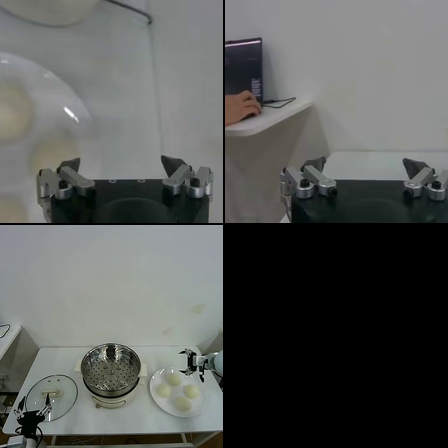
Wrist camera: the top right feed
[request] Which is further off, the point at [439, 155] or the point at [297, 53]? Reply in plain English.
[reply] Farther: the point at [297, 53]
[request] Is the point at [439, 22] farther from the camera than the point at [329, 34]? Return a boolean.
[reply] False
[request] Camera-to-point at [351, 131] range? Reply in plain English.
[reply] I'd estimate 77.4 centimeters.
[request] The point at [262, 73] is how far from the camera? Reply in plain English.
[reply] Somewhere near 80.5 centimeters.
